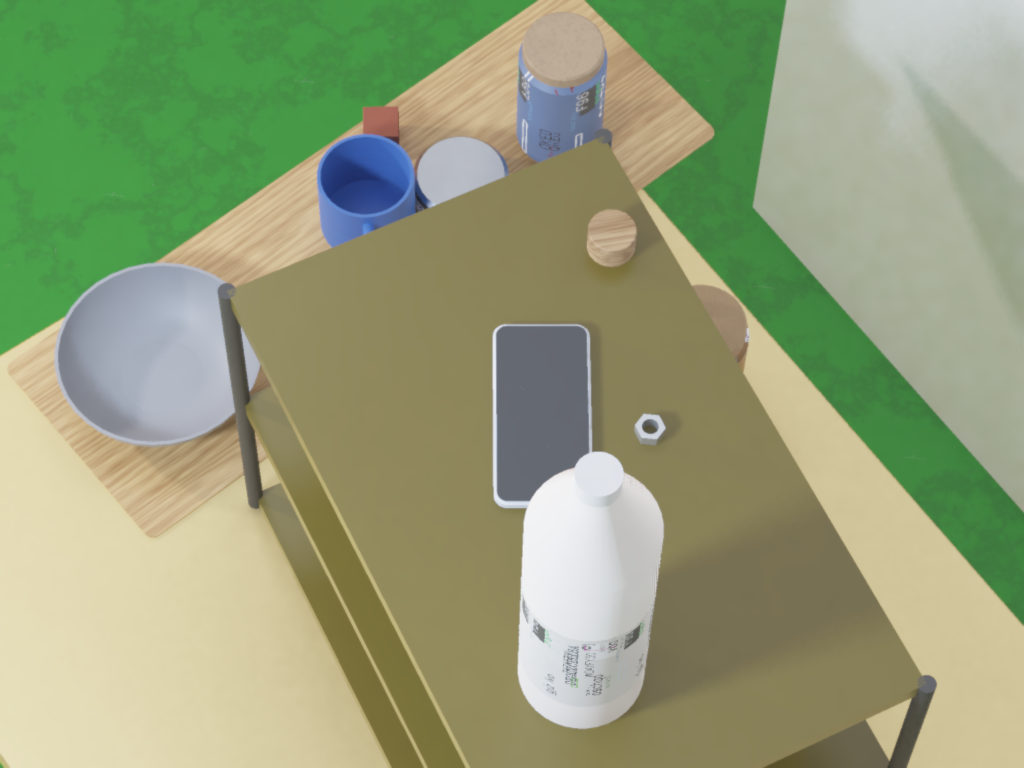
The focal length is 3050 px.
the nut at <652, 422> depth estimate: 2.21 m.
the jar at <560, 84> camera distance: 2.62 m.
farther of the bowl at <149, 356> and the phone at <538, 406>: The bowl.
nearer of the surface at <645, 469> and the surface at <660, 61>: The surface at <645, 469>.
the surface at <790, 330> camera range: 3.41 m.
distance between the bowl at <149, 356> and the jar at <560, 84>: 0.43 m.
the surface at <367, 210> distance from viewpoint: 2.71 m.
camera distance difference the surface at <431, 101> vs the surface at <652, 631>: 0.63 m.
